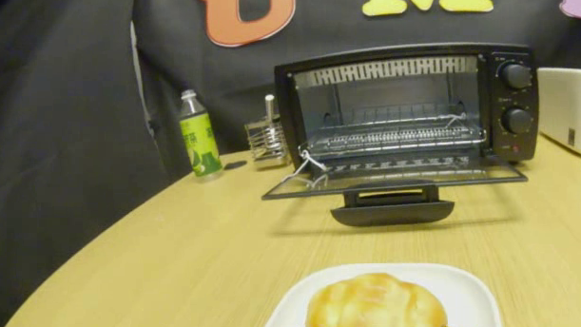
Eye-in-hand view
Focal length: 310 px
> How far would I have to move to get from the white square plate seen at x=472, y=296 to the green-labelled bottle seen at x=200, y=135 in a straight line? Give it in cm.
55.0 cm
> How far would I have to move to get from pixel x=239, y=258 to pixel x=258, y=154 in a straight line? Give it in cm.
32.6 cm
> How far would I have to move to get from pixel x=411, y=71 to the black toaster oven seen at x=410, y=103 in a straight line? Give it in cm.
22.8 cm
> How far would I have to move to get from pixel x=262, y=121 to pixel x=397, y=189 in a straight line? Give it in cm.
34.8 cm
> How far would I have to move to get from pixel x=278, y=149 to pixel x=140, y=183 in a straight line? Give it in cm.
54.0 cm
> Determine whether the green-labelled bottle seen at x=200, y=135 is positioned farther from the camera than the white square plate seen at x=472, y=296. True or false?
true
